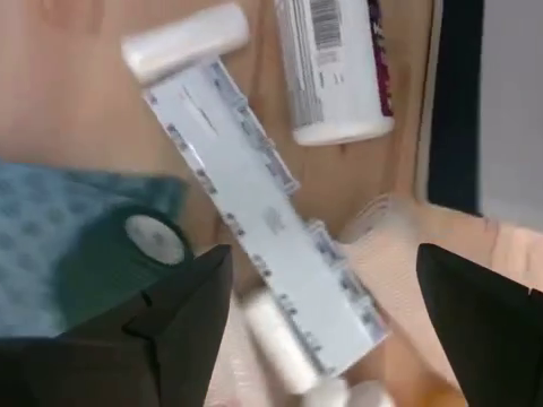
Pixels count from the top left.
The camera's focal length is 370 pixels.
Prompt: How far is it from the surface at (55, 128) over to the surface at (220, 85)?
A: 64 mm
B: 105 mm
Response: B

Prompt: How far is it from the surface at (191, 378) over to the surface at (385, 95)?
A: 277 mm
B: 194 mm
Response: B

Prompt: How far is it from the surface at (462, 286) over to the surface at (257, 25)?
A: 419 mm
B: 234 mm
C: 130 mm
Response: B

